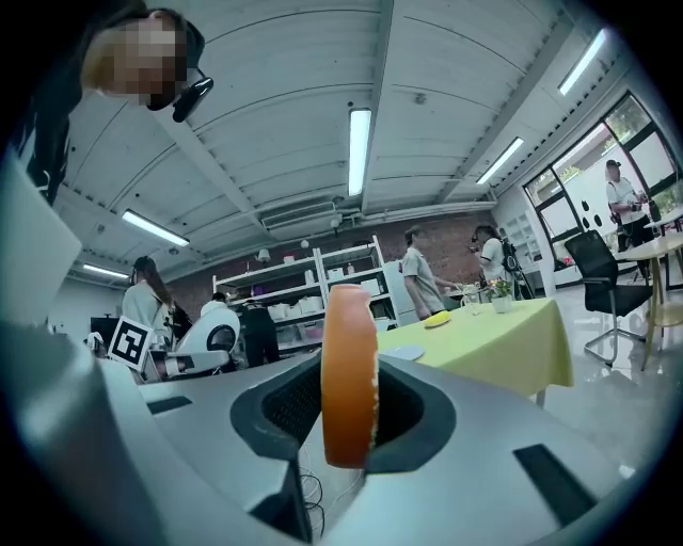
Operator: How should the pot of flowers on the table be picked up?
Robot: Grip it gently around the pot rather than by the flowers, and keep it upright.
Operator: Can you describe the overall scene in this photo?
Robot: A gripper holds an orange-brown item upright in a large indoor room with a white ceiling and long strip lights. Behind it are a table with a yellow-green cloth, white shelves against a brick wall, and several people standing around. A black office chair and large windows are on the right.
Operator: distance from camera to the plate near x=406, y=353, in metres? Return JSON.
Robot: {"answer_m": 0.49}
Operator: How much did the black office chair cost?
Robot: The photo can't tell us what the chair cost.
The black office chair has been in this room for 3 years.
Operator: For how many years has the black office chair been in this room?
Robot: 3 years
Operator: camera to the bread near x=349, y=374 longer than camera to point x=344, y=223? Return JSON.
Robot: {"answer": false}
